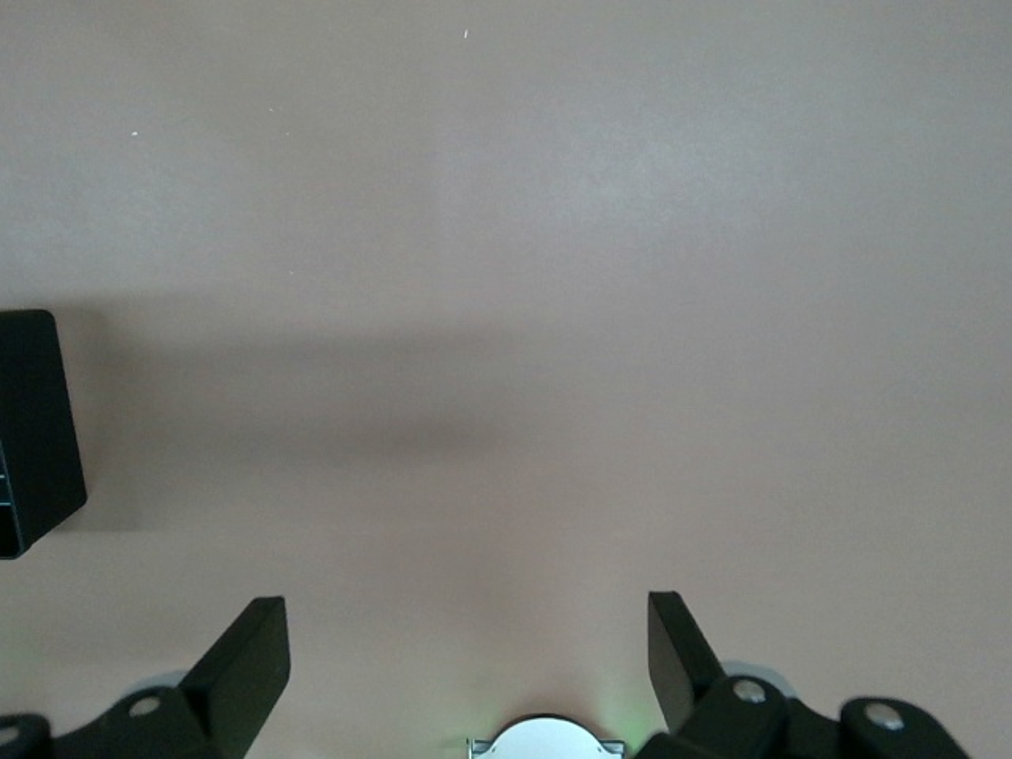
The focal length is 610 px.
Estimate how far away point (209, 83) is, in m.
0.586
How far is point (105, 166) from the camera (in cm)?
60.9
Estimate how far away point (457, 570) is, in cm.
69.1
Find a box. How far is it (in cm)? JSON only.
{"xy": [32, 427], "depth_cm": 60.4}
